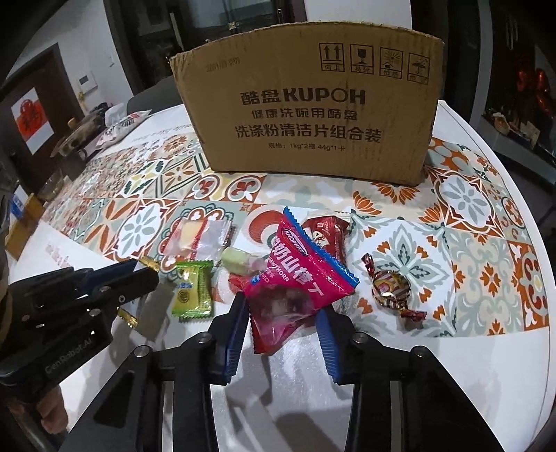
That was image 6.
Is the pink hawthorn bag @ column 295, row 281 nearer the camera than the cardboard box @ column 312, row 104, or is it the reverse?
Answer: The pink hawthorn bag.
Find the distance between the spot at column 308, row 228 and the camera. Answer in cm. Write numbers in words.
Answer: Seventeen centimetres.
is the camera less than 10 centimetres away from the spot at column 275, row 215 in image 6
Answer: No.
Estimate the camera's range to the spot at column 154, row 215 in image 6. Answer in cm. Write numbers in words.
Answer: Twenty-two centimetres.
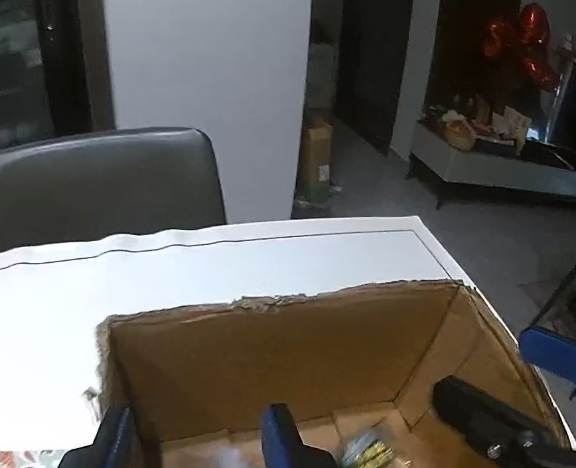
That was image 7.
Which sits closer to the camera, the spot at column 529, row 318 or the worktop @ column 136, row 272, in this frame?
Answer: The worktop @ column 136, row 272.
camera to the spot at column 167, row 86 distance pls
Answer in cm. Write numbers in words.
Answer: One hundred twelve centimetres.
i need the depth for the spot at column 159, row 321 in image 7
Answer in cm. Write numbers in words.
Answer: Twenty centimetres.
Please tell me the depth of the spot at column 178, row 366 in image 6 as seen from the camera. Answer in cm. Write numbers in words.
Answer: Six centimetres.
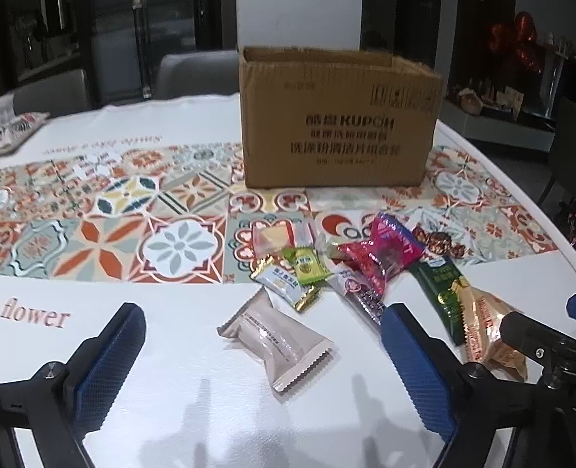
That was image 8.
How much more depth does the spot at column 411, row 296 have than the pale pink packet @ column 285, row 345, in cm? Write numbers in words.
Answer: Six centimetres.
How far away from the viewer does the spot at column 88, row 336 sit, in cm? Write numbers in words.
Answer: Twenty centimetres.
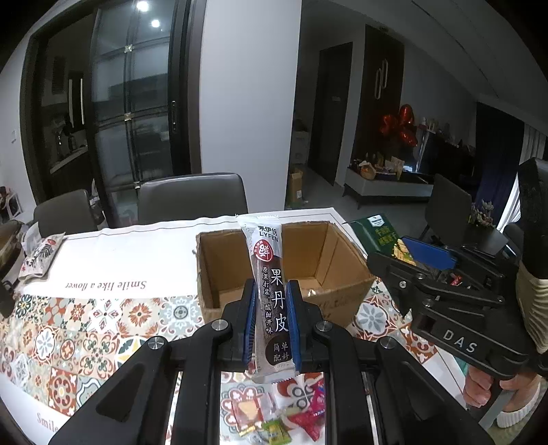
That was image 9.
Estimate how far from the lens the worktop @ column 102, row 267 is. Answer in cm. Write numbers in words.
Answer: Forty-two centimetres.
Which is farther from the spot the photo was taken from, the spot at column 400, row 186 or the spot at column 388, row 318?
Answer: The spot at column 400, row 186.
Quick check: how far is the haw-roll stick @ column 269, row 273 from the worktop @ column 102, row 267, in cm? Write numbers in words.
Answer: Fifty-four centimetres.
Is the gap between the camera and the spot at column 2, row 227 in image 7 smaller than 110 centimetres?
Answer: Yes.
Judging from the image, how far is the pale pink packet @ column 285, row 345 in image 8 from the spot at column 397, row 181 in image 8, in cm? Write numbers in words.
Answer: Twenty-seven centimetres.
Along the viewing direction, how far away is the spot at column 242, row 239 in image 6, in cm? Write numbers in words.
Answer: Eighteen centimetres.
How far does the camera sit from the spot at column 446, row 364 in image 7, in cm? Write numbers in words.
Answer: Twenty-seven centimetres.
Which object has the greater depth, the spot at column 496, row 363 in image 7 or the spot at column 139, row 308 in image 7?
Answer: The spot at column 139, row 308 in image 7.
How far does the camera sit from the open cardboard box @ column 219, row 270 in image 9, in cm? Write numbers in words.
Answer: Thirty-six centimetres.
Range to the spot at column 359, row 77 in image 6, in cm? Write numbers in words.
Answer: Eleven centimetres.
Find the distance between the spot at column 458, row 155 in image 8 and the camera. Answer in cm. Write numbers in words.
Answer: Forty-eight centimetres.
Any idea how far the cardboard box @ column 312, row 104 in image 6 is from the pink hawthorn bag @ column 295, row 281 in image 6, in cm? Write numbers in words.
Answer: Fourteen centimetres.
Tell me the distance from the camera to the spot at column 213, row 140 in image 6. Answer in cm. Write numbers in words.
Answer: Twenty centimetres.
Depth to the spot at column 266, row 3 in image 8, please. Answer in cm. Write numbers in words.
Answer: One hundred twelve centimetres.
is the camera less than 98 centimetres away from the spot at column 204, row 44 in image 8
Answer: No.
